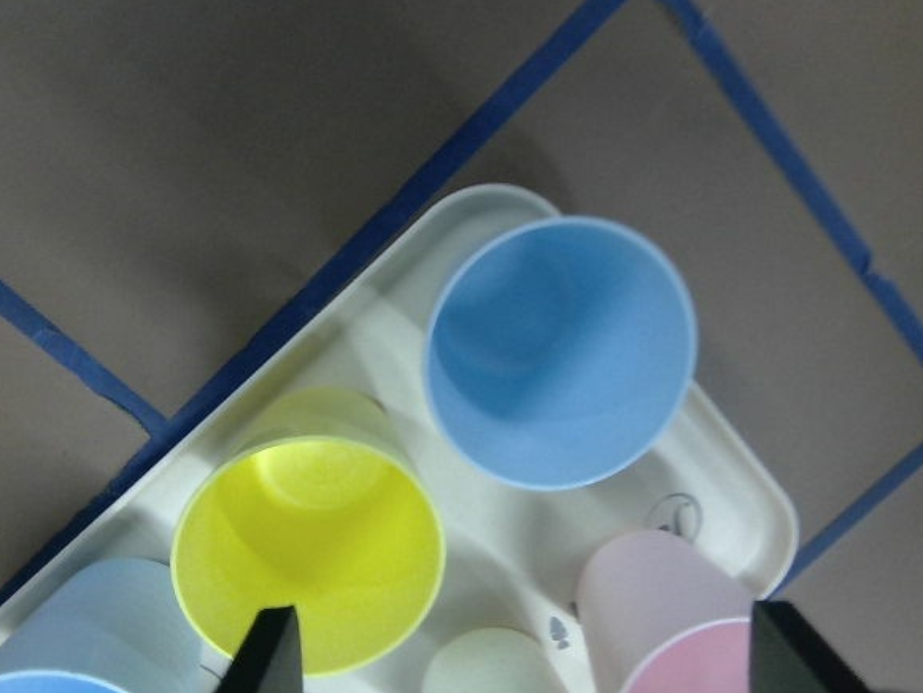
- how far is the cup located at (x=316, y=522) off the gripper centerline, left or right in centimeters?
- 6.5 centimeters left
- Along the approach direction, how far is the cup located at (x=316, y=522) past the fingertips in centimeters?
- 9.7 centimeters
